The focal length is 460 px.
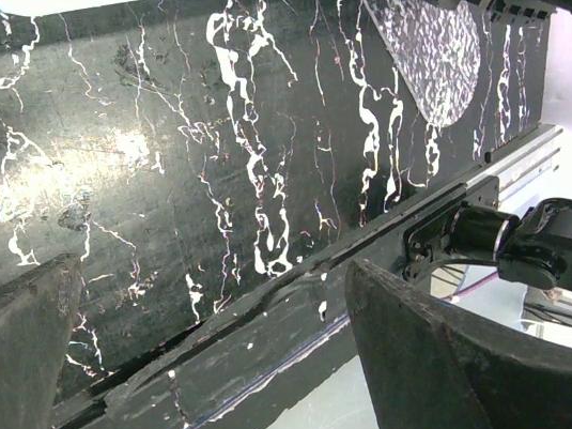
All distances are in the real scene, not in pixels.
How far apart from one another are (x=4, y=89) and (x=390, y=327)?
0.222m

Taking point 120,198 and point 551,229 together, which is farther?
point 551,229

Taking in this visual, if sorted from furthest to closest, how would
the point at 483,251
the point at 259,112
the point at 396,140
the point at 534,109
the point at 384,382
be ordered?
the point at 534,109, the point at 483,251, the point at 396,140, the point at 259,112, the point at 384,382

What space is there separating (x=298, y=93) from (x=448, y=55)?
22.0 centimetres

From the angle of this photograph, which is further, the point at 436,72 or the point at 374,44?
the point at 436,72

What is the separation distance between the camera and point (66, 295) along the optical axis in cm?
12.8

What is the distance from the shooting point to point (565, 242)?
18.73 inches

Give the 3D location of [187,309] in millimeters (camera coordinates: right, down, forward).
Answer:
(-74, 72, 342)

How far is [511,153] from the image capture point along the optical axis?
0.673 meters

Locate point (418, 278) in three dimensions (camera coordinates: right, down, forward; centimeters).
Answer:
(15.1, 7.4, 56.3)

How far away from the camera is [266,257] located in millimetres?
387

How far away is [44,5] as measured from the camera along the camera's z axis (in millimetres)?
155

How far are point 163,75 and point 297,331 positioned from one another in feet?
0.879

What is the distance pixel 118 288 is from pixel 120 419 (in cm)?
10.7

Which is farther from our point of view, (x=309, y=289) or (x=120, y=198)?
(x=309, y=289)

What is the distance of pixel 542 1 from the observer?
0.366 m

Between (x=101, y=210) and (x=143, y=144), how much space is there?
0.162 ft

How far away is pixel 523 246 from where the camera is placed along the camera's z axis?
0.497 meters

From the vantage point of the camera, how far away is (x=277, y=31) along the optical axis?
340 mm

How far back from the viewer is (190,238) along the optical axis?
32.8cm

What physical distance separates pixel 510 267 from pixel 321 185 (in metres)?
0.237

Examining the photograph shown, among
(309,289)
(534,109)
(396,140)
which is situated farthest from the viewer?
(534,109)

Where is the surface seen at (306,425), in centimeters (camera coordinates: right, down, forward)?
(2.0, 21.7, 48.4)
